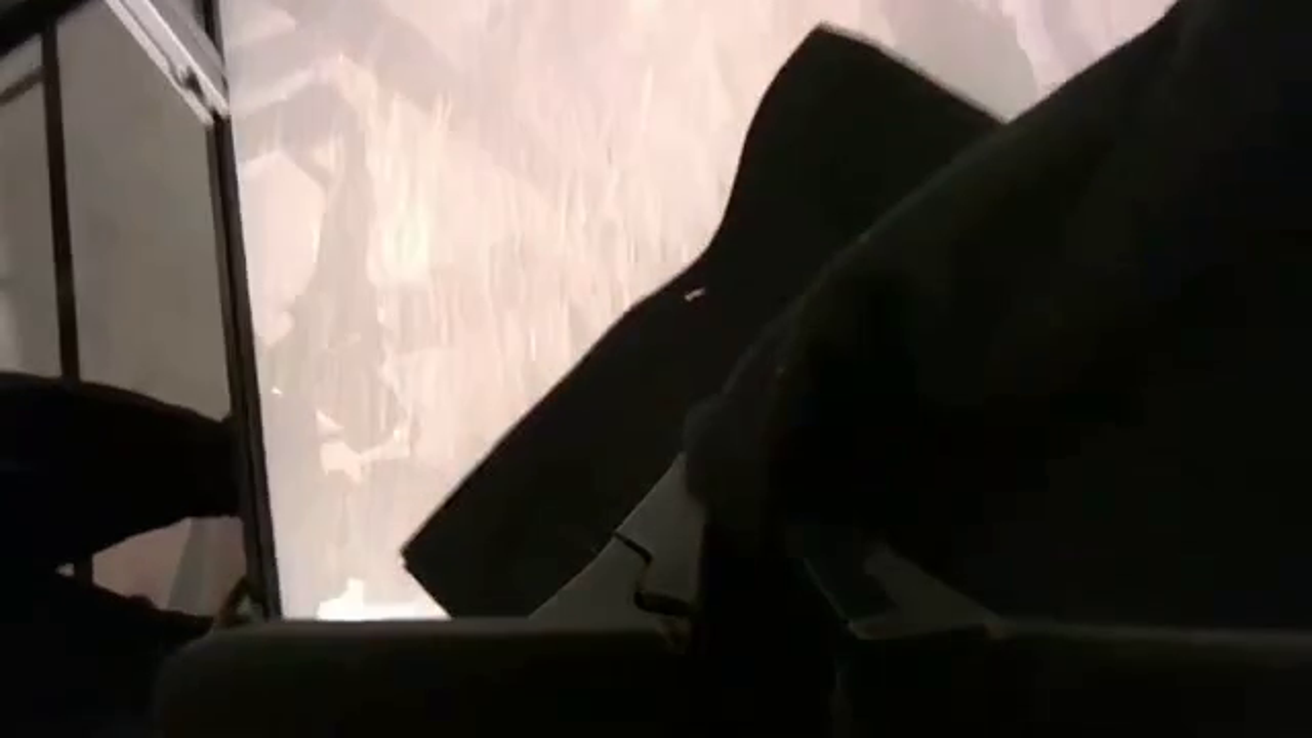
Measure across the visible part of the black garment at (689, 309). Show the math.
Actual span ≈ 23.3 cm
Edge pixels: (429, 587), (911, 72)
Apparent span = √((911 − 429)² + (587 − 72)²) = 705 px
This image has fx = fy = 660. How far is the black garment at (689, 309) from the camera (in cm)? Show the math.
Distance = focal length × actual span / apparent span = 660 × 23.3 / 705 = 21.8 cm
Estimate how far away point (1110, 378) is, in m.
0.163
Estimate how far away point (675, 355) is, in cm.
21.4
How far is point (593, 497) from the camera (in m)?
0.214
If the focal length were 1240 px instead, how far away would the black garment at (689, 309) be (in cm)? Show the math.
Distance = focal length × actual span / apparent span = 1240 × 23.3 / 705 = 41.0 cm
